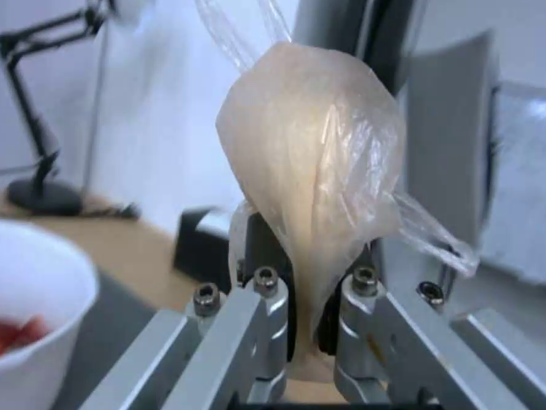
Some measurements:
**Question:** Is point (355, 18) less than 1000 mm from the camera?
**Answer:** yes

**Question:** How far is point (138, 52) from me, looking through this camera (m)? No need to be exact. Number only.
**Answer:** 0.78

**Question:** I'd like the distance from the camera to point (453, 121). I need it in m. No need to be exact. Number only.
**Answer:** 1.37

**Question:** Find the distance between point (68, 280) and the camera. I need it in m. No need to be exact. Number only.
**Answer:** 0.31

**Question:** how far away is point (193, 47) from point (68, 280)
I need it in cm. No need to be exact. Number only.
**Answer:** 55

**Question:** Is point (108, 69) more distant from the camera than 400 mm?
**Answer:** yes

